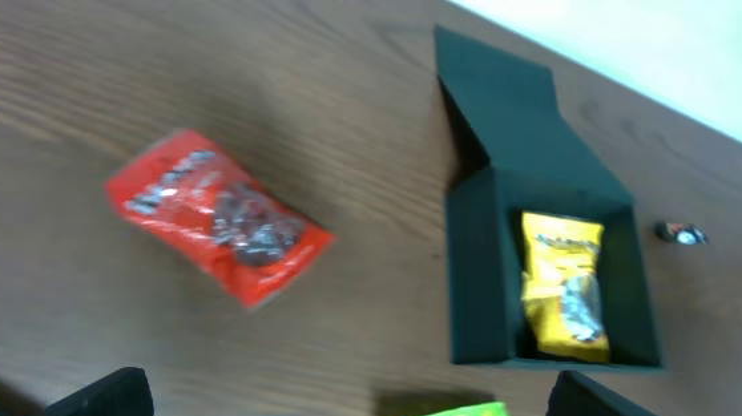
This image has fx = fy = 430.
### Check whether the width of the container located at (500, 97) is under 0.3 metres. Answer yes or no.
yes

### Where along the depth axis is the red packet located at (217, 218), counting from the camera? I need it in m. Round it.
0.33

### What depth would a depth sensor at the camera report for the container located at (500, 97)? I need it in m. Round it.
0.54

